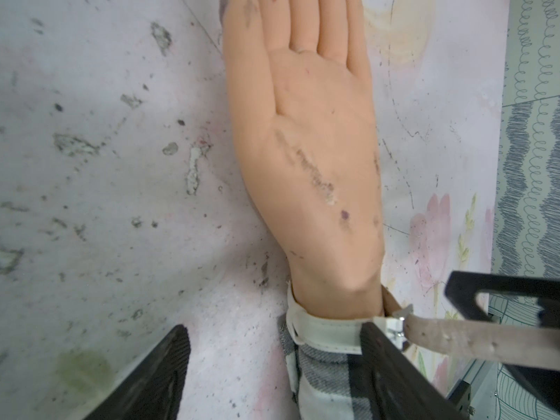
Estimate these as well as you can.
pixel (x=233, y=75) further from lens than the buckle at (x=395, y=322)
no
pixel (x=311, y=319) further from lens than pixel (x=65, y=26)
yes
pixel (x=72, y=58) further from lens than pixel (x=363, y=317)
no
